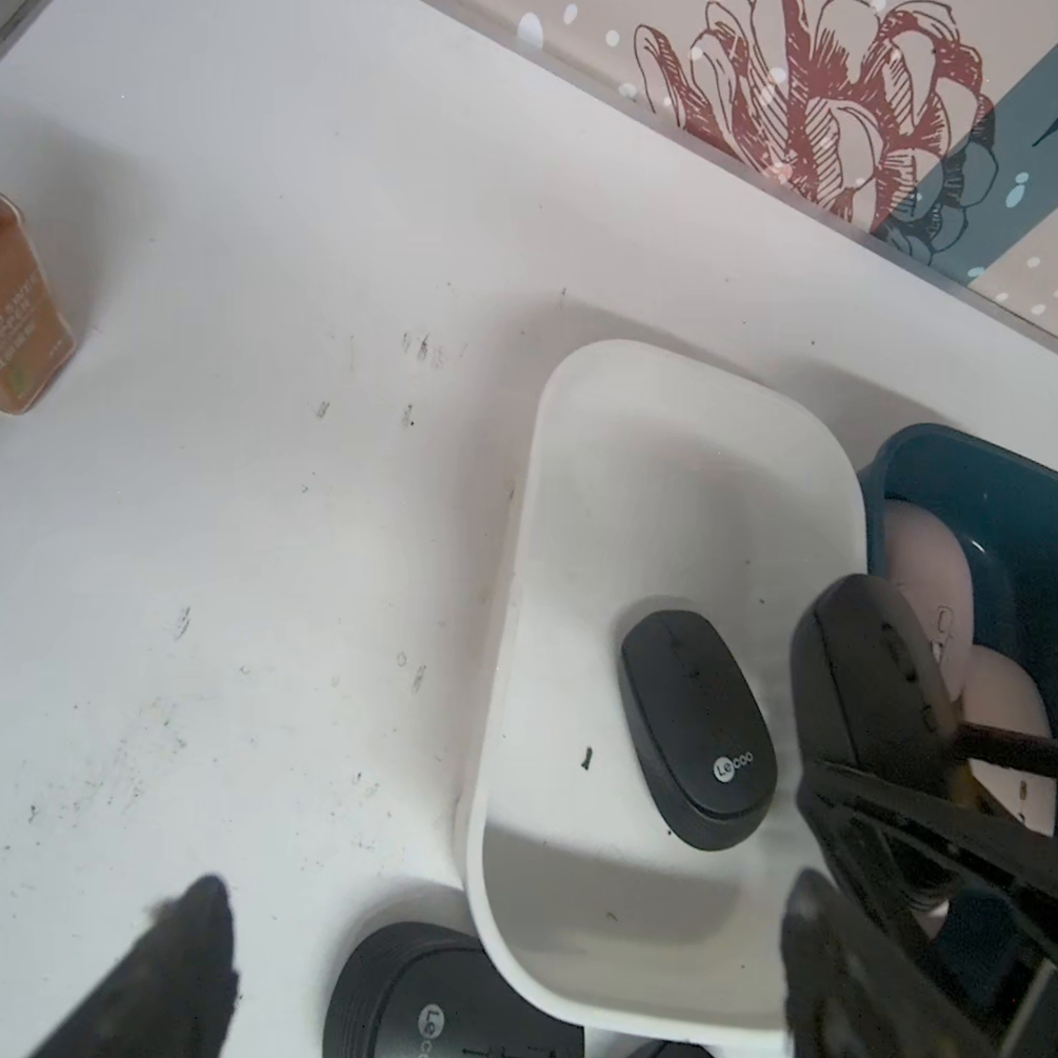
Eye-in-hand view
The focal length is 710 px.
- the black mouse at x=689, y=703 physical width: 5.9 cm.
- the blue bin depth value: 39.3 cm.
- depth at the black mouse at x=689, y=703: 31.3 cm.
